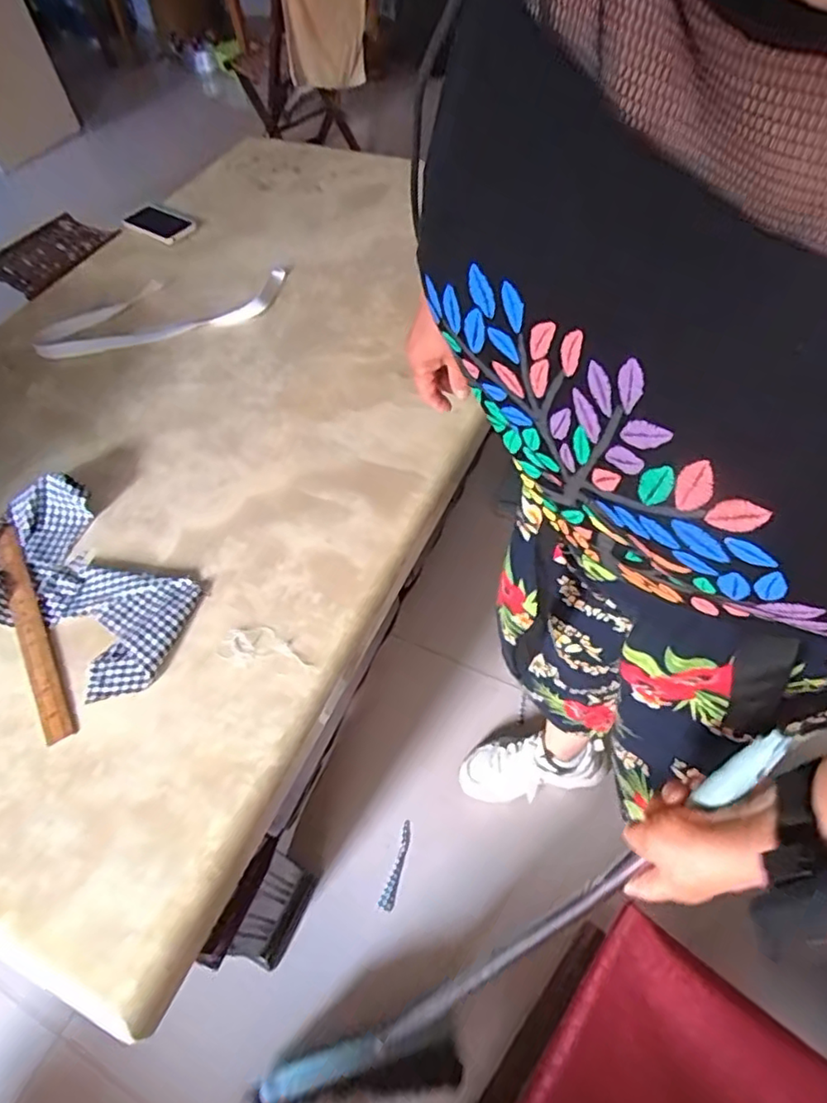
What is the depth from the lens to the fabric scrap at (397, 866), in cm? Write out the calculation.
Opposite edges: (411, 823), (382, 911)
Actual span across the line of sight: about 15.3 cm
Span in pixels = sqrt((411 - 382)^2 + (911 - 823)^2) = 93 px
Focal length: about 610 px
Depth = focal length * actual span / span in pixels = 610 * 15.3 / 93 = 100.4 cm
